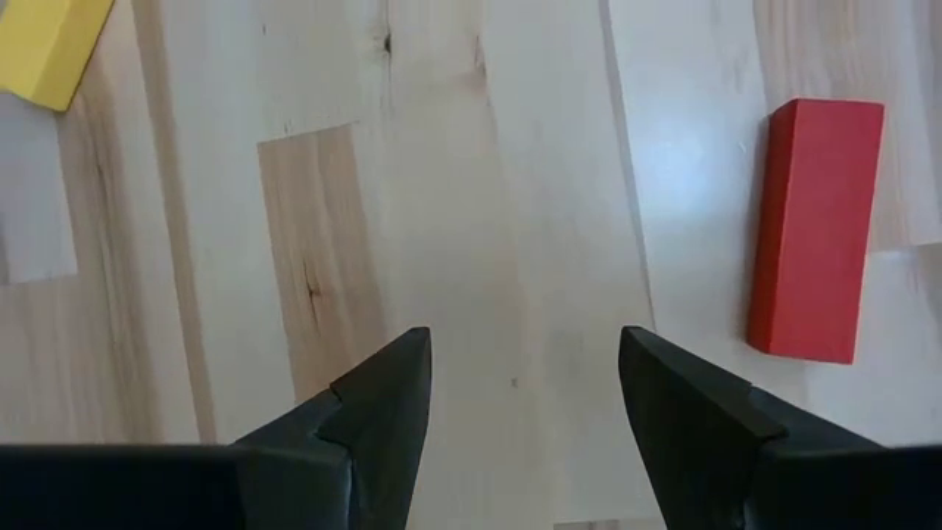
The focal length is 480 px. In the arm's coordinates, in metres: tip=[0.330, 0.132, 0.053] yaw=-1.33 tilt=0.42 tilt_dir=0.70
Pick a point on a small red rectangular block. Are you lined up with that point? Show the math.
Small red rectangular block: pixel (826, 133)
Spot straight below the gripper: (538, 323)
Offset right in the image ≈ 0.083 m
Offset up in the image ≈ 0.057 m
Image right, in the arm's axes = (cos(yaw), sin(yaw)) = (cos(-1.33), sin(-1.33)) = (0.238, -0.971)
Image up, in the arm's axes = (-sin(yaw), cos(yaw)) = (0.971, 0.238)
Move = offset right · image right + offset up · image up = 0.083 · (0.238, -0.971) + 0.057 · (0.971, 0.238) = (0.075, -0.067) m
Goal = tip + move = (0.330, 0.132) + (0.075, -0.067) = (0.405, 0.065) m
Distance to move = √(0.075² + (-0.067)²) = 0.101 m
Lined up (within 0.02 m)? 0.101 ≥ 0.02, so no
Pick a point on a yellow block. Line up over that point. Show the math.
Yellow block: pixel (50, 28)
Spot straight below the gripper: (538, 323)
Offset right in the image ≈ -0.175 m
Offset up in the image ≈ 0.106 m
Image right, in the arm's axes = (cos(yaw), sin(yaw)) = (cos(-1.33), sin(-1.33)) = (0.238, -0.971)
Image up, in the arm's axes = (-sin(yaw), cos(yaw)) = (0.971, 0.238)
Move = offset right · image right + offset up · image up = -0.175 · (0.238, -0.971) + 0.106 · (0.971, 0.238) = (0.061, 0.195) m
Goal = tip + move = (0.330, 0.132) + (0.061, 0.195) = (0.391, 0.327) m
Distance to move = √(0.061² + 0.195²) = 0.204 m
Lined up before the move (within 0.02 m)? 0.204 ≥ 0.02, so no
